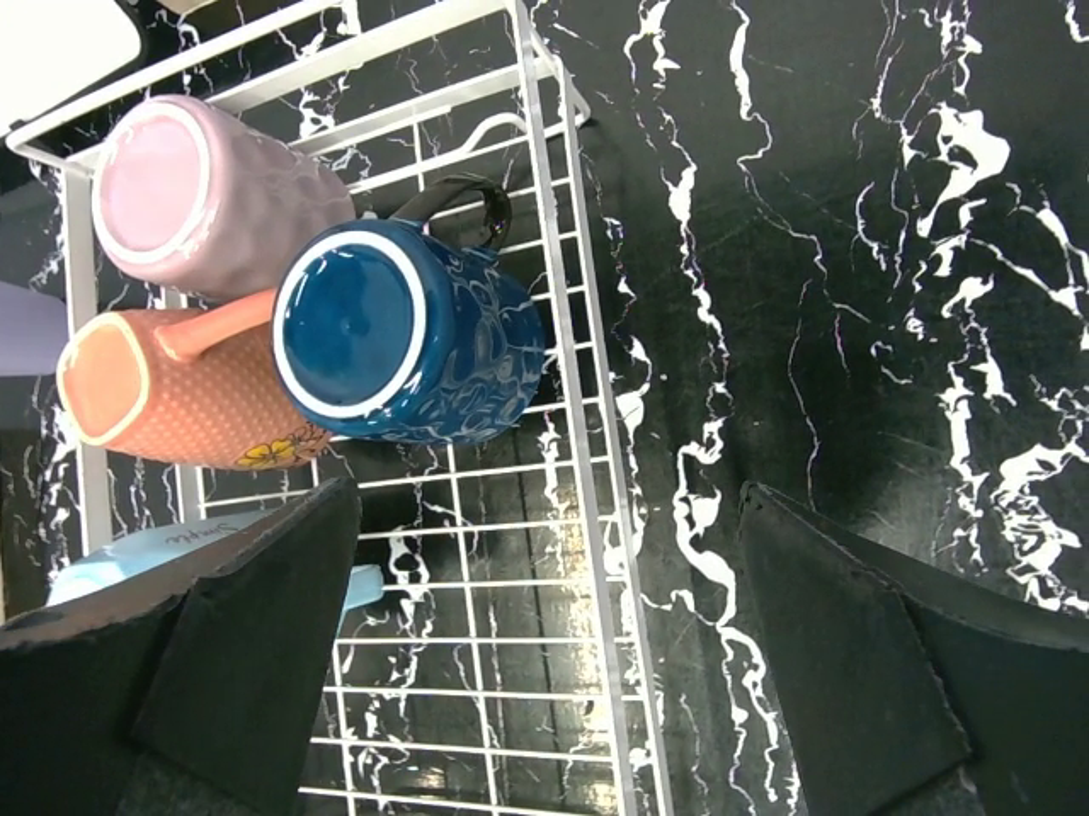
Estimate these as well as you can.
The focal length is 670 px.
the mauve cup at pixel (206, 204) depth estimate - 27.4 cm
depth of the dark blue cup at pixel (405, 340) - 23.7 cm
measured distance the mauve cup at pixel (206, 204) to the dark blue cup at pixel (405, 340) - 11.6 cm
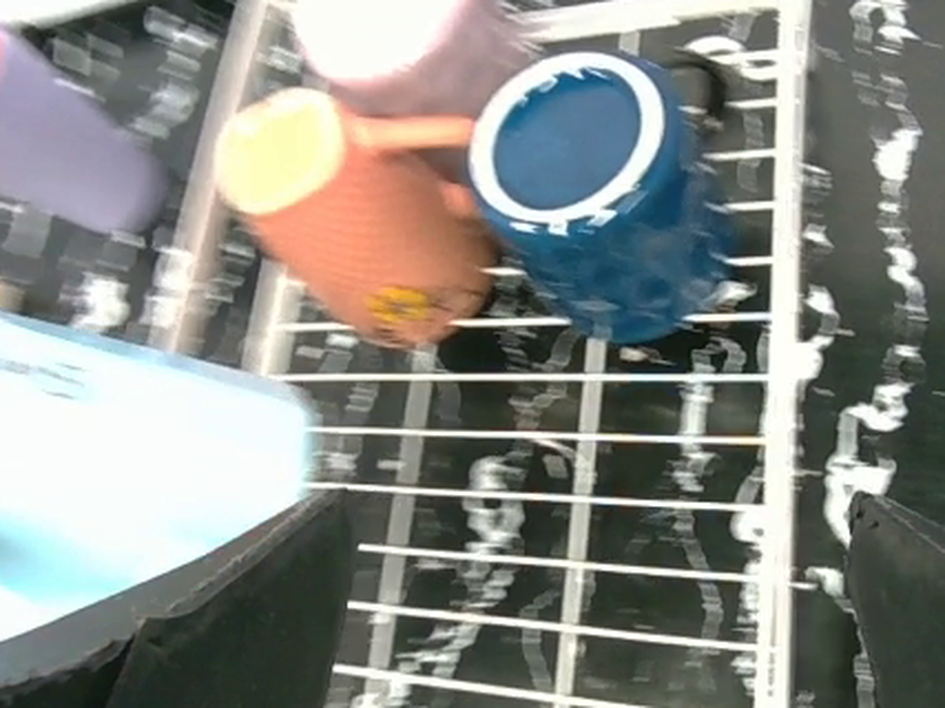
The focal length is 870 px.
the terracotta cup at pixel (390, 246) depth estimate - 34.7 cm
depth of the dark blue mug - 30.1 cm
measured distance the terracotta cup at pixel (390, 246) to the dark blue mug at pixel (592, 175) - 9.5 cm
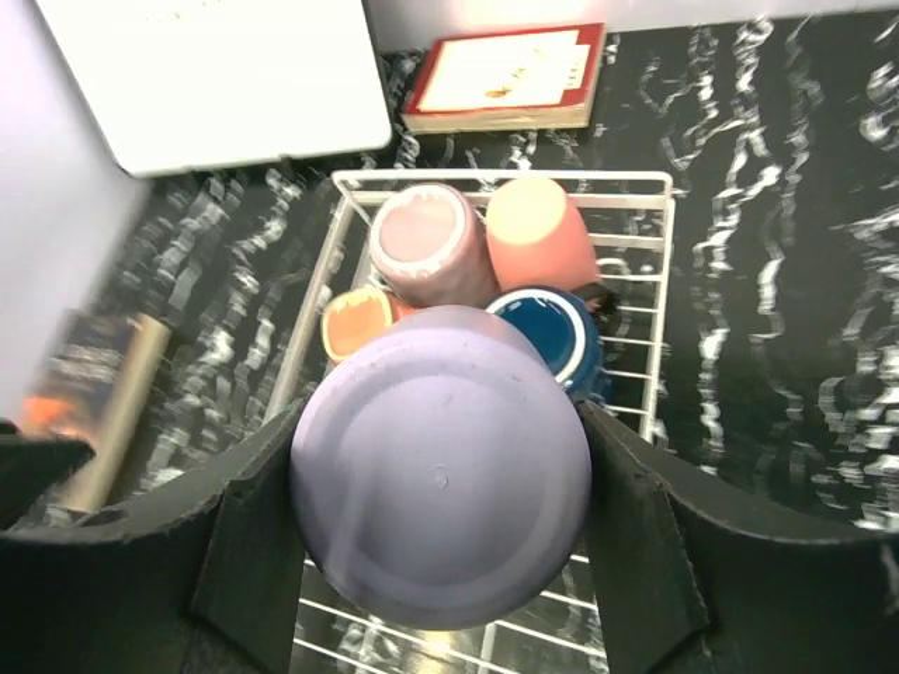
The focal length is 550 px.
the dark blue cup at pixel (554, 319) depth estimate - 33.7 cm
depth of the mauve cup at pixel (441, 455) - 10.7 cm
measured distance the mauve cup at pixel (441, 455) to the dark blue cup at pixel (554, 319) - 24.1 cm
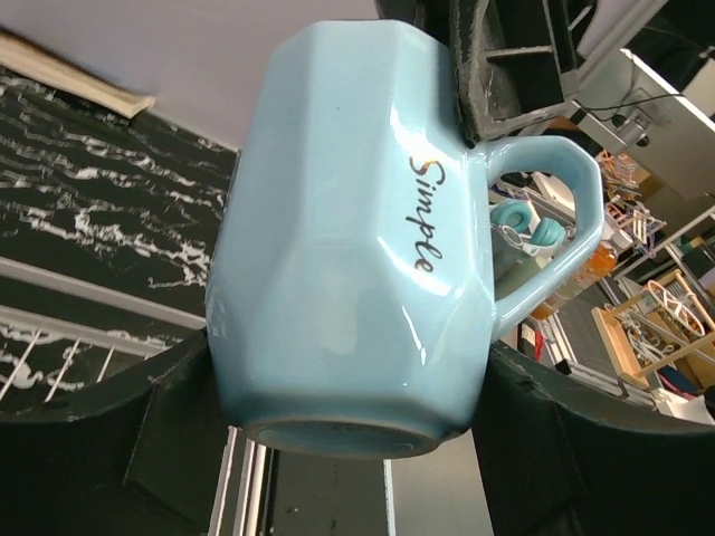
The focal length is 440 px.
the light blue cup depth estimate - 9.0 cm
